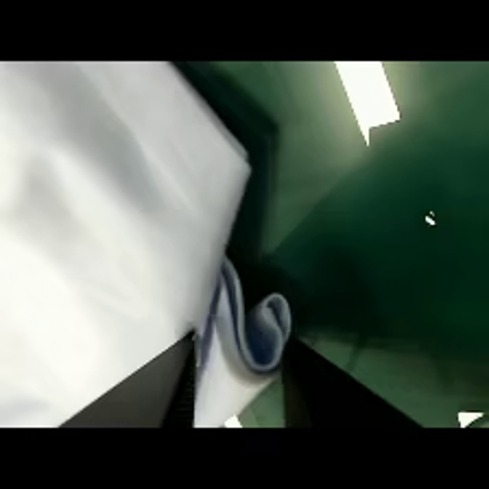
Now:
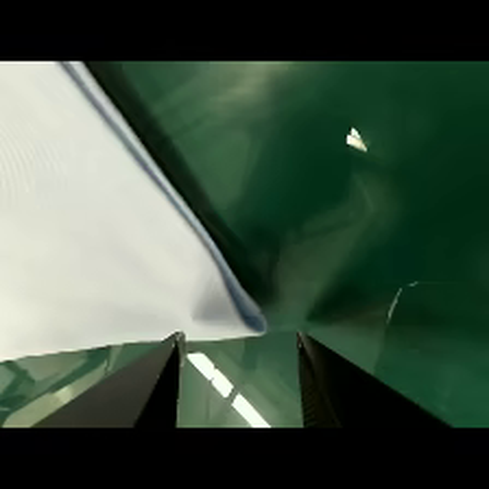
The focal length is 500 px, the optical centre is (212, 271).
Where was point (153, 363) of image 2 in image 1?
on the gripper
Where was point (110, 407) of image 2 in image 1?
on the gripper
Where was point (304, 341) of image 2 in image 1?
on the gripper
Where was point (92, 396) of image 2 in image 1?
on the gripper
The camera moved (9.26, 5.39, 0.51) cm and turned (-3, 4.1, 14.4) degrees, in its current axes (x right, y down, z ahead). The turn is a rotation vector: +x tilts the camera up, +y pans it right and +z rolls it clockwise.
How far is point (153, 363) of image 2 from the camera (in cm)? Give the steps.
Match in image 1: it moves with the camera, so can't triangulate
Depth: about 14.0 cm
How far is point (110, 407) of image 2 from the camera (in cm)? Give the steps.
Match in image 1: it moves with the camera, so can't triangulate
Depth: about 11.3 cm
